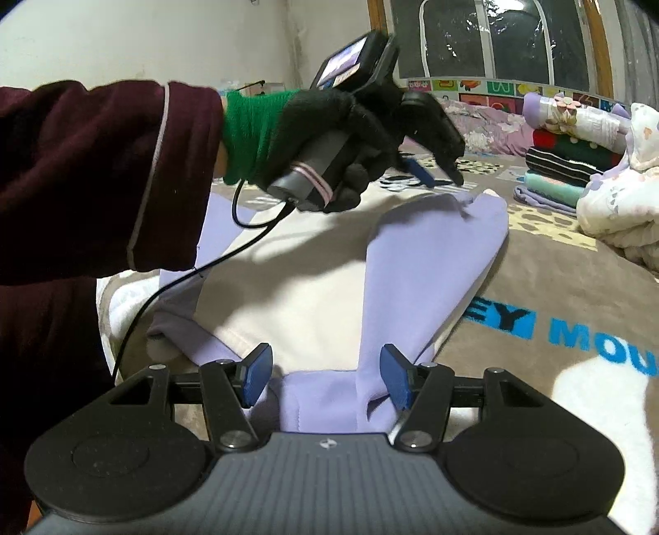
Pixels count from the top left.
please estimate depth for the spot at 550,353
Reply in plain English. The camera is 5.7 in from the spot at 550,353.
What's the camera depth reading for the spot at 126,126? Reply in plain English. That's 5.2 in.
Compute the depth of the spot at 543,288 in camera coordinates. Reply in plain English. The spot at 543,288 sits about 8.0 in away.
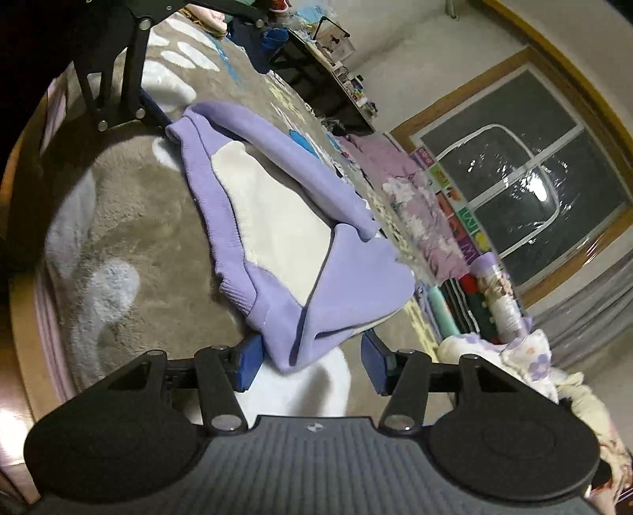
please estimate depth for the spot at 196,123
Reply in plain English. The camera is 7.3 in from the spot at 196,123.
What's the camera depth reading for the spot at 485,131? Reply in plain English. That's 64.2 in.
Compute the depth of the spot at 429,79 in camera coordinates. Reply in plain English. The spot at 429,79 sits about 70.3 in away.
